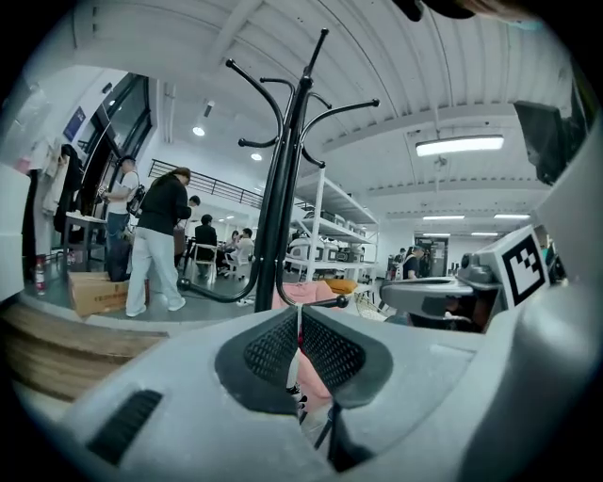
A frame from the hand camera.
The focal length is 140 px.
<question>How far is the pole located at (280, 187) from me, looking through this camera? Reply in plain English.</question>
<answer>Around 0.251 metres.</answer>
<question>From this vantage point, how far off is the spot at (353, 167)? Reply in plain English.</question>
<answer>Around 2.632 metres.</answer>
<question>distance camera the spot at (381, 132)
Reply in plain English.</question>
<answer>Somewhere near 1.464 metres.</answer>
